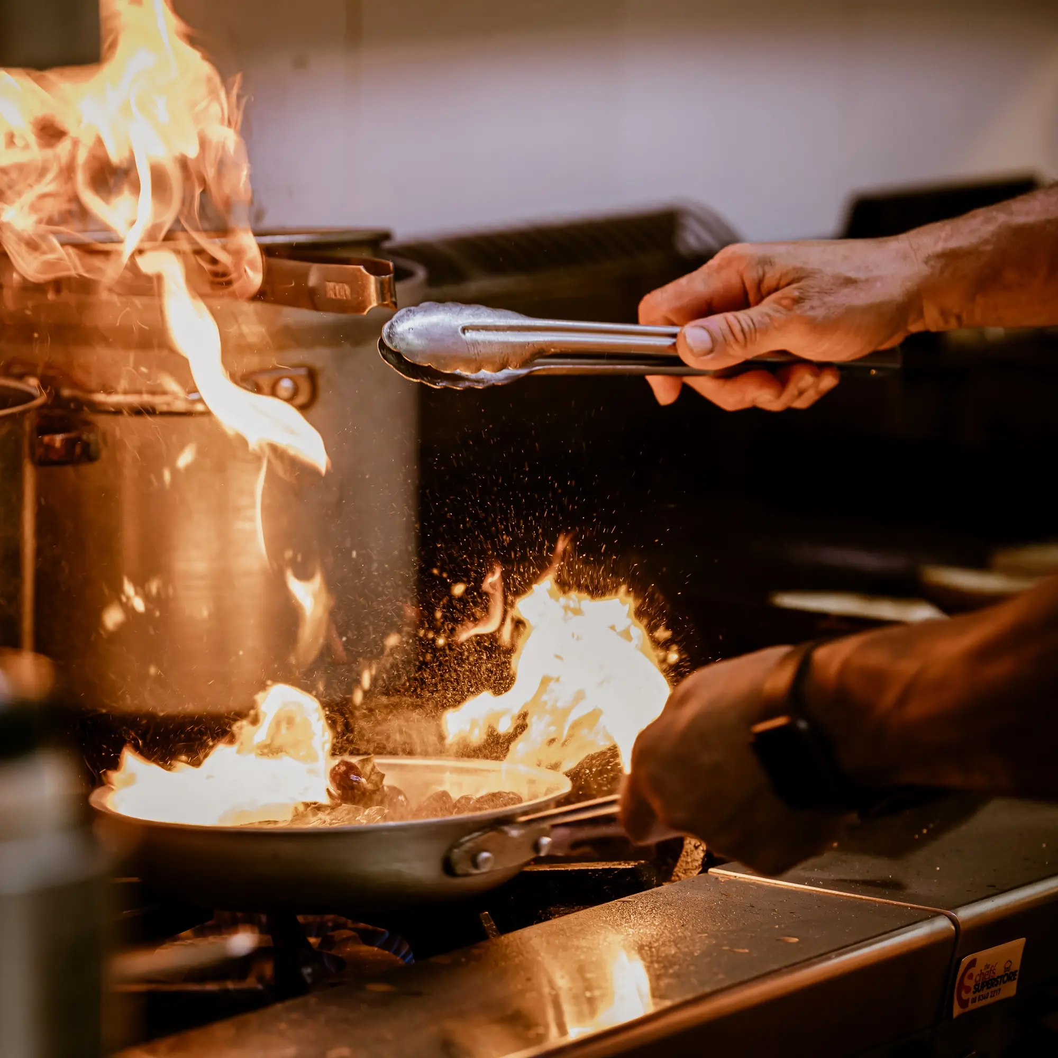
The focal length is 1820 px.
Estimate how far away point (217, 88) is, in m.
1.444
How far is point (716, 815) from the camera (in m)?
1.058
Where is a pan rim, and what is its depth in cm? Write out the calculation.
Pixel: (392, 825)
Opposite edges: (92, 808), (570, 787)
Size in the image = √((570 - 92)² + (808 - 787)²) = 478 px
Physical size ≈ 27.5 cm
Depth = focal length × physical size / size in the image = 1820 × 27.5 / 478 = 104.7 cm
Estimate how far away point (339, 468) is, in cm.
140.6
